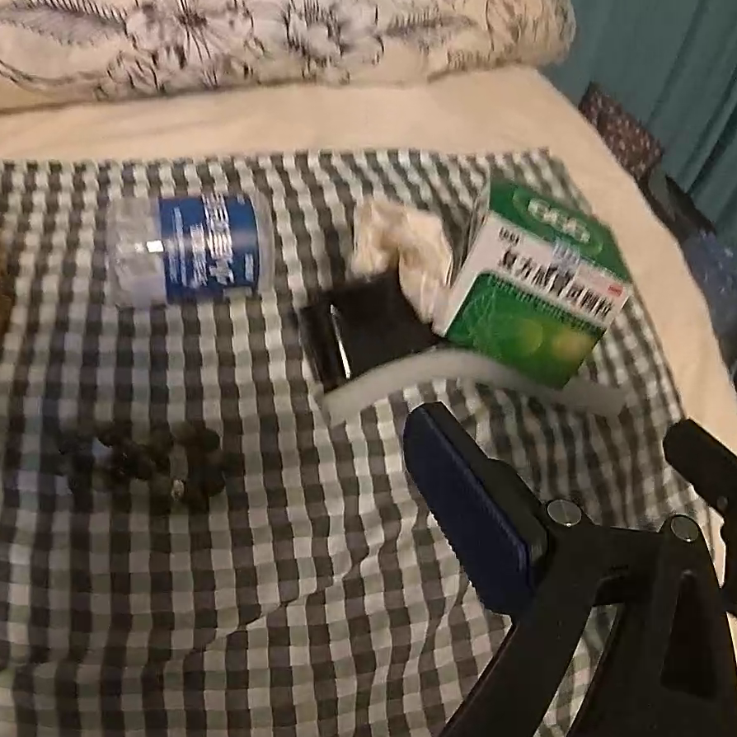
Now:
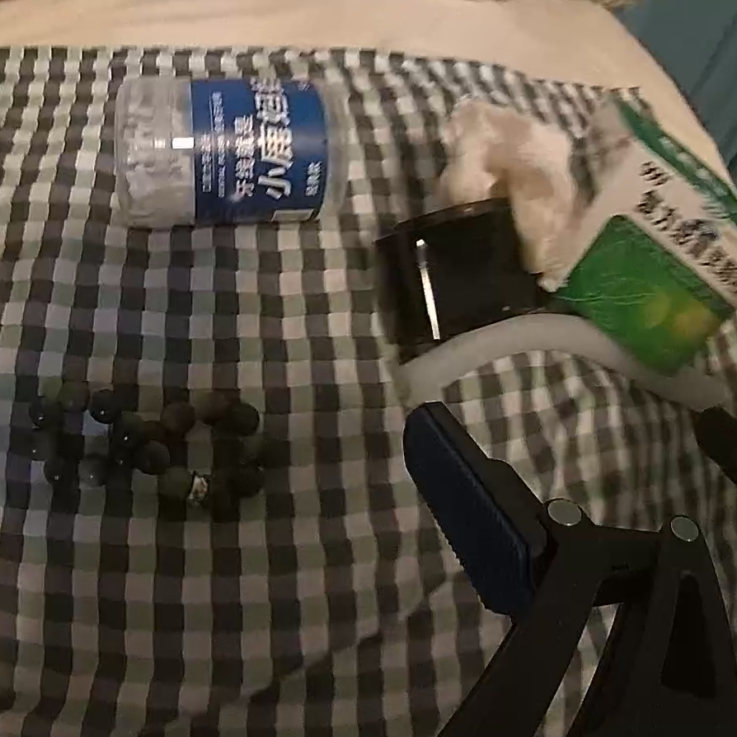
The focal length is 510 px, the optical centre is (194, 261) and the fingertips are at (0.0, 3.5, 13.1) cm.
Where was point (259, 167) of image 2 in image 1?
[209, 262]
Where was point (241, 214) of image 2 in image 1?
[200, 295]
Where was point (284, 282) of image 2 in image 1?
[235, 342]
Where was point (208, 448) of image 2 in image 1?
[184, 463]
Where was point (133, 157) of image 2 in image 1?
[120, 257]
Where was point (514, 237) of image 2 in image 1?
[402, 297]
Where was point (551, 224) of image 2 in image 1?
[427, 285]
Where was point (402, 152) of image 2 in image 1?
[326, 235]
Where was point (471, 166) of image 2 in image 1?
[366, 248]
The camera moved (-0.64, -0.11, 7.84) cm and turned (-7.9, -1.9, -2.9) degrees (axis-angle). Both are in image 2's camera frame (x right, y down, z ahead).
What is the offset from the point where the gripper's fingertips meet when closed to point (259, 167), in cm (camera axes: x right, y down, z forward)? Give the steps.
Same point in image 1: (209, 262)
Lens distortion: small
Without the rotation = (209, 262) rotated by (7.9, 1.9, 2.9) degrees = (228, 192)
Disparity in x = 228 - 259 = -31 px
Pixels from centre = 228 - 194 = 34 px
Depth = (focal length * move right - pixels from centre * move ahead) / disparity = (510 * (-0.64) - 34 * 7.84) / (-31) = (-326.4 - 266.56) / (-31) = -592.96 / (-31) = 19.1 cm
Right of the camera = (x - centre x) * depth / focal length = (259 - 194) * 19.1 / 510 = 2.4 cm
Down from the camera = (y - centre y) * depth / focal length = (167 - 261) * 19.1 / 510 = -3.5 cm
From the fingertips = (right, down, depth) - fingertips = (2.4, -3.5, 19.1) - (0.0, 3.5, 13.1) = (2.4, -7.0, 6.0) cm
Between the fingers? no
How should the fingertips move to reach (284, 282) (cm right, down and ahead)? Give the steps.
Same point in image 1: (235, 342)
Lens distortion: small
Without the rotation = (235, 342) rotated by (7.9, 1.9, 2.9) degrees = (249, 274)
Disparity in x = 249 - 284 = -35 px
Pixels from centre = 249 - 194 = 55 px
Depth = (focal length * move right - pixels from centre * move ahead) / disparity = (510 * (-0.64) - 55 * 7.84) / (-35) = (-326.4 - 431.2) / (-35) = -757.6 / (-35) = 21.6 cm
Right of the camera = (x - centre x) * depth / focal length = (284 - 194) * 21.6 / 510 = 3.8 cm
Down from the camera = (y - centre y) * depth / focal length = (282 - 261) * 21.6 / 510 = 0.9 cm
From the fingertips = (right, down, depth) - fingertips = (3.8, 0.9, 21.6) - (0.0, 3.5, 13.1) = (3.8, -2.6, 8.5) cm
Between the fingers? no
